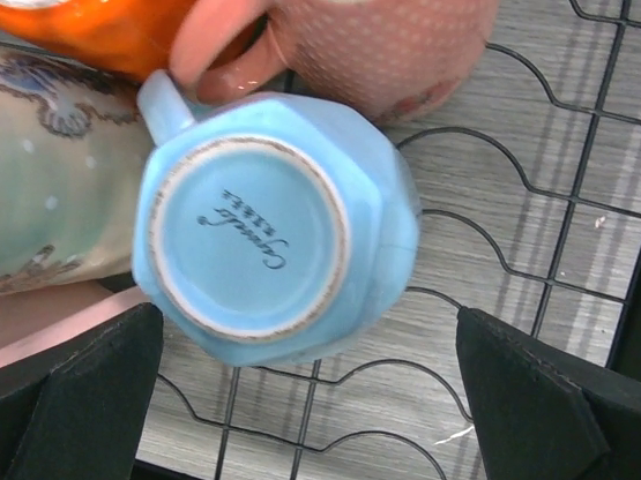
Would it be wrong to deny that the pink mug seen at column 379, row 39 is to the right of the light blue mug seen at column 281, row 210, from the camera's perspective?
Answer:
yes
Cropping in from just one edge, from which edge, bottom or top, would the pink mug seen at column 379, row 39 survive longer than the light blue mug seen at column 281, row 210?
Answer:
bottom
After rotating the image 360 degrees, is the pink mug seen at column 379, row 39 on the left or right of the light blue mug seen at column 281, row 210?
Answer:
right
